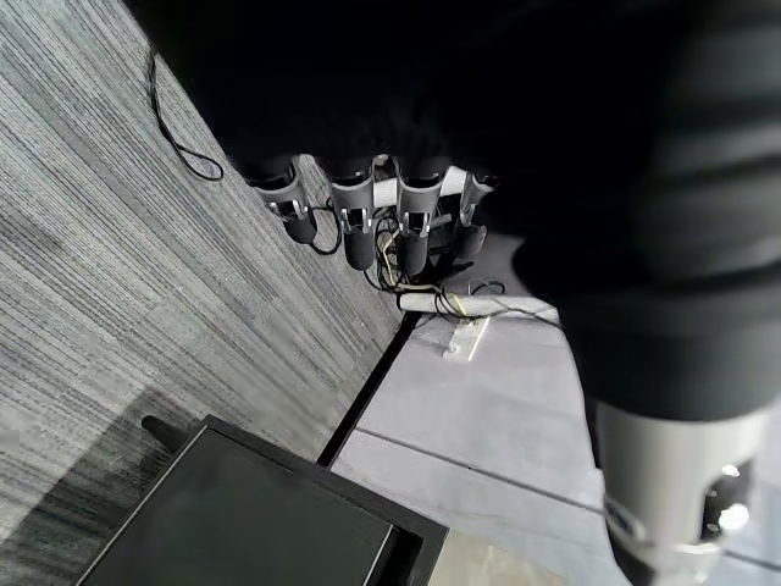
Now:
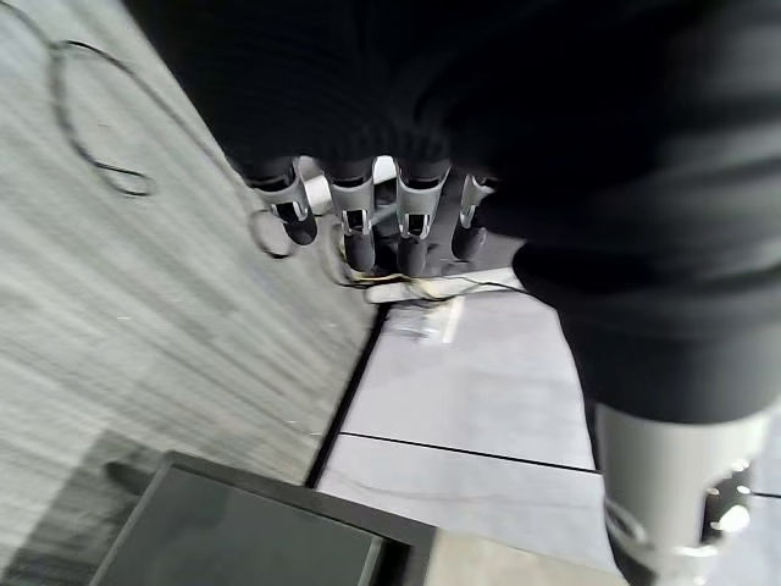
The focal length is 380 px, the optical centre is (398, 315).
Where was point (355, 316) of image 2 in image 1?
[385, 320]
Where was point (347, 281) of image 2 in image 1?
[382, 285]
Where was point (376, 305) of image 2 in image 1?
[406, 312]
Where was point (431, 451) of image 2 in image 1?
[438, 461]
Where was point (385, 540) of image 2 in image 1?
[397, 530]
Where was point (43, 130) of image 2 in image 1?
[140, 109]
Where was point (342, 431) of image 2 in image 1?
[356, 427]
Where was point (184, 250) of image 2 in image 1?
[242, 234]
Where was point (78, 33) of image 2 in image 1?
hidden
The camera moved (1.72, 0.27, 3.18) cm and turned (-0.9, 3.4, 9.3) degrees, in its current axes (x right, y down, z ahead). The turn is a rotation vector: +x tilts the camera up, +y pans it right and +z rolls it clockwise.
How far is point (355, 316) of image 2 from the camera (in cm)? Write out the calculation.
Same point in image 1: (385, 320)
Lens distortion: small
Corrected for the turn = (385, 320) rotated by (0.9, -3.4, -9.3) degrees = (363, 318)
Parallax in x = 363 - 355 = 8 px, too small to triangulate
Estimated depth: about 112.7 cm
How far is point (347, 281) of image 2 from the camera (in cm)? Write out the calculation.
Same point in image 1: (382, 285)
Lens distortion: small
Corrected for the turn = (382, 285) rotated by (0.9, -3.4, -9.3) degrees = (354, 284)
Parallax in x = 354 - 347 = 7 px, too small to triangulate
Estimated depth: about 109.2 cm
